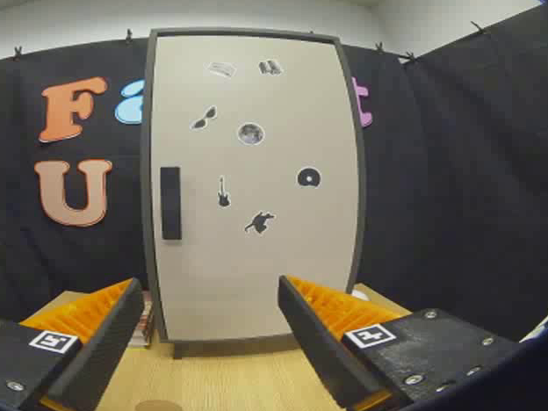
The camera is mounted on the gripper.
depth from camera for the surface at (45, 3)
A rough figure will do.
about 95 centimeters
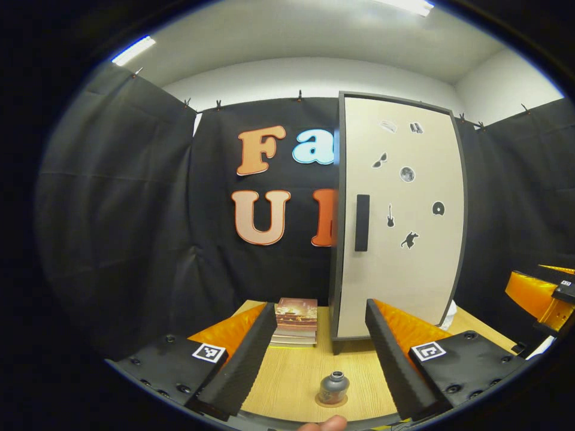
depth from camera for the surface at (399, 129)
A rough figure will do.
about 40 centimeters
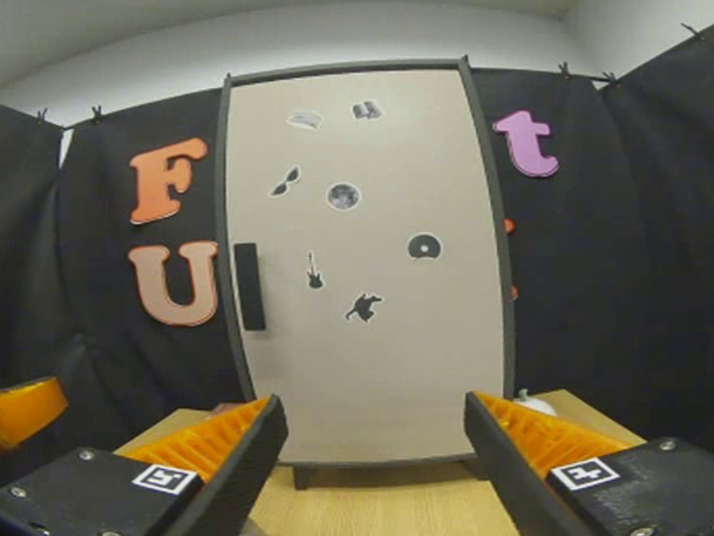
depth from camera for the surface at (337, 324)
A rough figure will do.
about 48 centimeters
